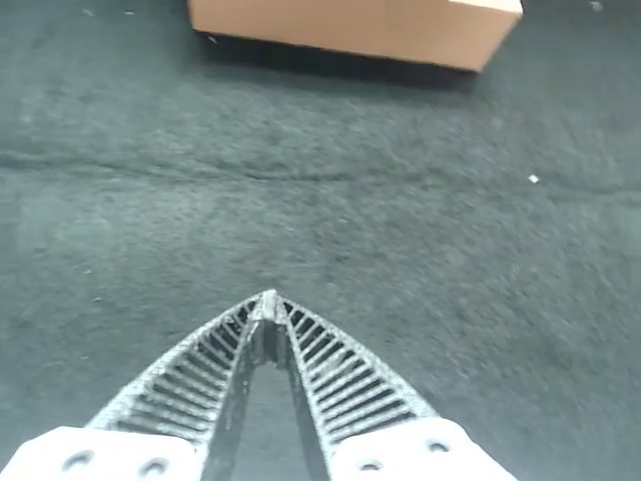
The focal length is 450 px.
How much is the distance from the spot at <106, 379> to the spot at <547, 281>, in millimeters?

~187 mm

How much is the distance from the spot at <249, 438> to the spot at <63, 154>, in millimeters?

~135 mm

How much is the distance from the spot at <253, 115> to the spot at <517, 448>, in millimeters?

~178 mm

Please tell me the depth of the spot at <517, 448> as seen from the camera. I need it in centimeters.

~17.4 cm

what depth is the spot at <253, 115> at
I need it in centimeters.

~21.5 cm

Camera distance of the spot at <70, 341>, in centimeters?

~16.1 cm

